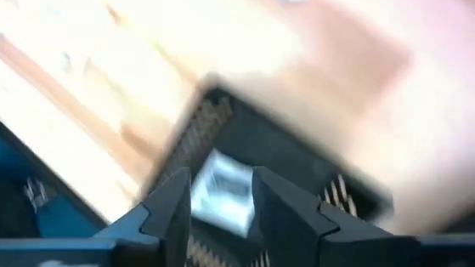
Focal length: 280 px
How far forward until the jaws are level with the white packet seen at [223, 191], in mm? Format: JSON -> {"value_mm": 95}
